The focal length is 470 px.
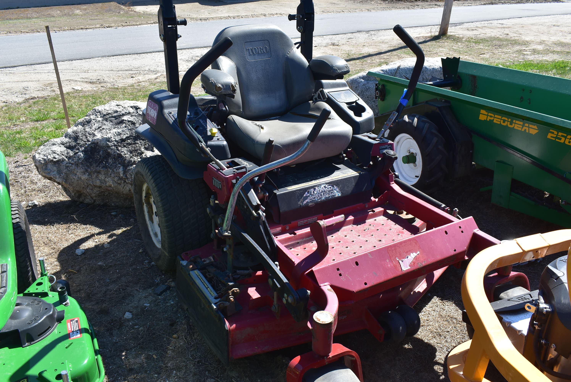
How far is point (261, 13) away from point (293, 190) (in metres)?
16.8

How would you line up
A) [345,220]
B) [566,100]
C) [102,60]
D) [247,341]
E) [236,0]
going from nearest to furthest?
[247,341] < [345,220] < [566,100] < [102,60] < [236,0]

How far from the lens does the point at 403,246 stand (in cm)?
254

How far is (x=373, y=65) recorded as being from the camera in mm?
9320

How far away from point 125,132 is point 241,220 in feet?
6.57

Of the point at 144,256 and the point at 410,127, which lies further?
the point at 410,127

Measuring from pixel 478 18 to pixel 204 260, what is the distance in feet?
55.0

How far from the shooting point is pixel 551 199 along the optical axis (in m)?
4.18

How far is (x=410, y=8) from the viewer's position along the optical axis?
1978 cm

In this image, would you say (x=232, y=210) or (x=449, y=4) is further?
(x=449, y=4)

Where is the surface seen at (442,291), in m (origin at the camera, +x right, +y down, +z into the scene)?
(1.07, 0.69, 3.21)

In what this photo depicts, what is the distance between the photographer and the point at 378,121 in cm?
511

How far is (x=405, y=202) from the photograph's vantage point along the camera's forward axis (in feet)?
10.4

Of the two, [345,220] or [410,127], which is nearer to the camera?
[345,220]

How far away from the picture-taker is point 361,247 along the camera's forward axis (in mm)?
2883

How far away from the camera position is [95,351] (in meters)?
2.46

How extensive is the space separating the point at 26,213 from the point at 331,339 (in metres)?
3.40

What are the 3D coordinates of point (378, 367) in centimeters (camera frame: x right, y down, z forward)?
(51, 97, 259)

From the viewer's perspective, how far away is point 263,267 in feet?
9.21

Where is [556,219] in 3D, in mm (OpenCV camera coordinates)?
(2090, 221, 3627)

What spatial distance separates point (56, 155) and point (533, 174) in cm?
401

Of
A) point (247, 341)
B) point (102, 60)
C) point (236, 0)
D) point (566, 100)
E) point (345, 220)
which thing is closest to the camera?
point (247, 341)

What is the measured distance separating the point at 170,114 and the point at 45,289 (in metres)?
1.28
